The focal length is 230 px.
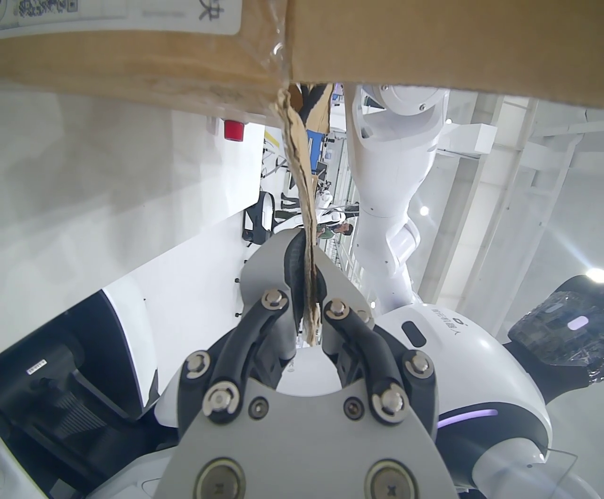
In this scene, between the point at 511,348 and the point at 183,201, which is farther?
the point at 511,348

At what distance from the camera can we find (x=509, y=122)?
160.96 inches

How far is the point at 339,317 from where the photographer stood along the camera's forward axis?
0.280 ft

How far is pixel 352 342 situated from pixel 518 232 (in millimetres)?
6034

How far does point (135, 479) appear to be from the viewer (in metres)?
0.330

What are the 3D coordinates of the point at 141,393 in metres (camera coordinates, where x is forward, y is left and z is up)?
(0.639, 0.501, -0.431)

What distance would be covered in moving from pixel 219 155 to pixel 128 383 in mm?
677

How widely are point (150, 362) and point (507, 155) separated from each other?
6225 millimetres

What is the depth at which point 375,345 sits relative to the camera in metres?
0.074

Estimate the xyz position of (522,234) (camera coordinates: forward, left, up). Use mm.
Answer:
(4290, -4267, 305)

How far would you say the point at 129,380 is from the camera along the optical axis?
1.968 ft

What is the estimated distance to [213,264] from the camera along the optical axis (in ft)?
7.327

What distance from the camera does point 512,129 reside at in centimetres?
412.3

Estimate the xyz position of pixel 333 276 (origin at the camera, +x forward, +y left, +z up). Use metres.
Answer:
(0.108, -0.012, -0.013)

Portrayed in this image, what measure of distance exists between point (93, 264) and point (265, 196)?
2780 millimetres

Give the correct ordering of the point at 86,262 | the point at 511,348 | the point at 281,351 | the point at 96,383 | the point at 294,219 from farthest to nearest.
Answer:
the point at 294,219
the point at 96,383
the point at 511,348
the point at 86,262
the point at 281,351

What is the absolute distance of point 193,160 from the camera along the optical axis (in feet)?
1.090

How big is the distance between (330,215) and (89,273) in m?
2.790

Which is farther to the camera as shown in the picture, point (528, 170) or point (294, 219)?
point (528, 170)

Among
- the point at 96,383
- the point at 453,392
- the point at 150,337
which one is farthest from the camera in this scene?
the point at 150,337

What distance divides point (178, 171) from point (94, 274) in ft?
0.553

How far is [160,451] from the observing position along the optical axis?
1.145 ft

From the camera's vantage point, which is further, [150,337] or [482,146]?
[482,146]
